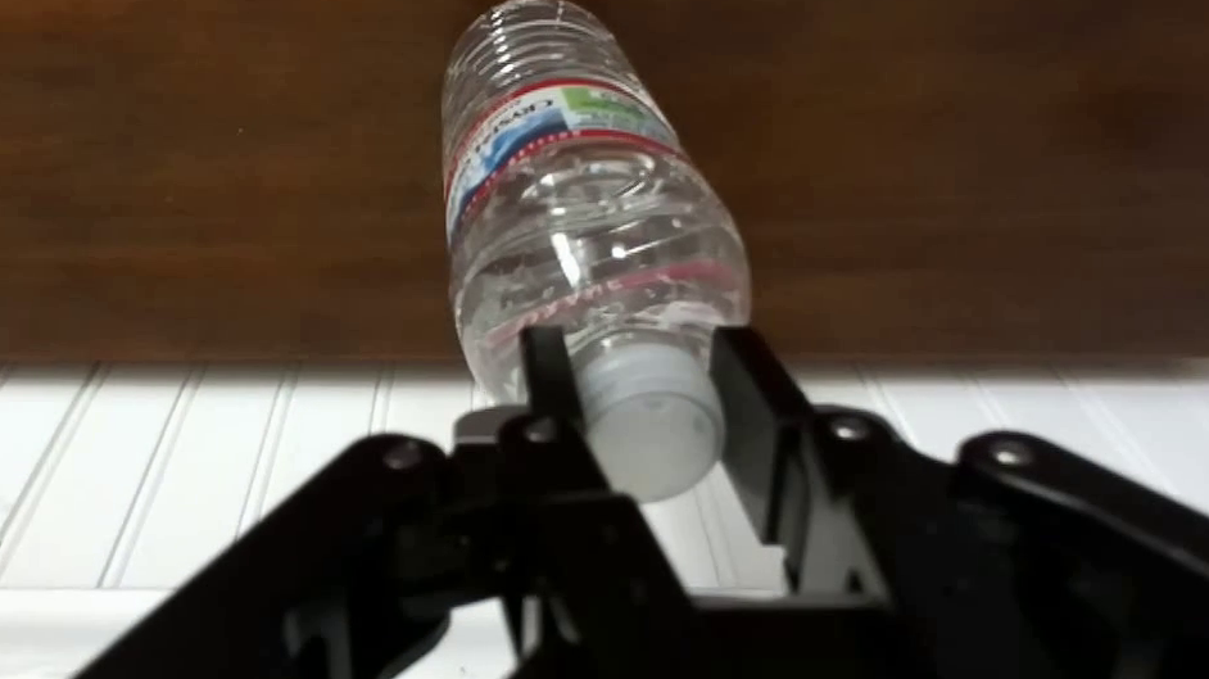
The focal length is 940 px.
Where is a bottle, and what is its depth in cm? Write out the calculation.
Pixel: (593, 235)
Edge pixels: (451, 258), (740, 239)
Size in the image = sqrt((740 - 451)^2 + (258 - 239)^2) = 290 px
True size ≈ 6.2 cm
Distance from the camera = focal length * true size / size in the image = 940 * 6.2 / 290 = 20.1 cm
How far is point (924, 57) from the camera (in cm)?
32.7
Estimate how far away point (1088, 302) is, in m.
0.38
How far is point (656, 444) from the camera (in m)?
0.16
